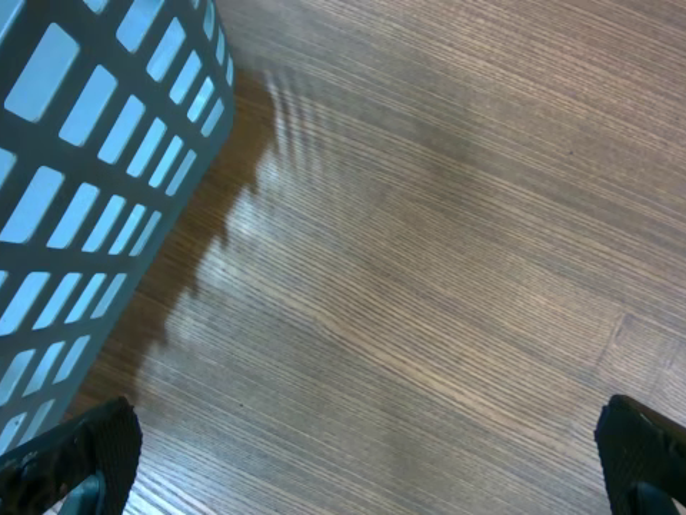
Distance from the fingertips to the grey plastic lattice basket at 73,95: 13.0 cm.
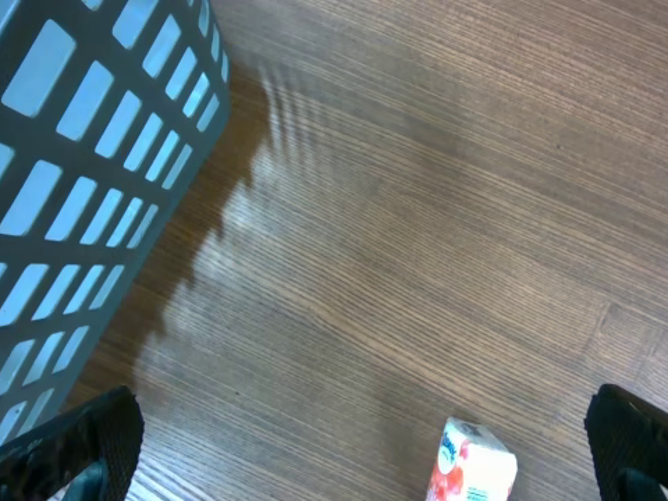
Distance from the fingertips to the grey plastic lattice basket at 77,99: 13.2 cm.
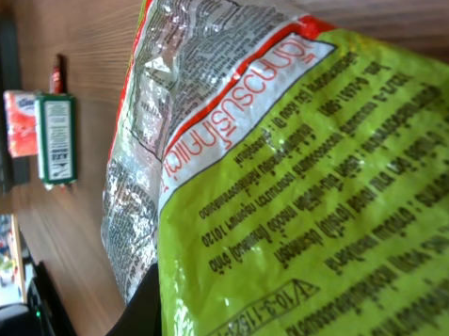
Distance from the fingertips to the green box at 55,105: 25.4 cm.
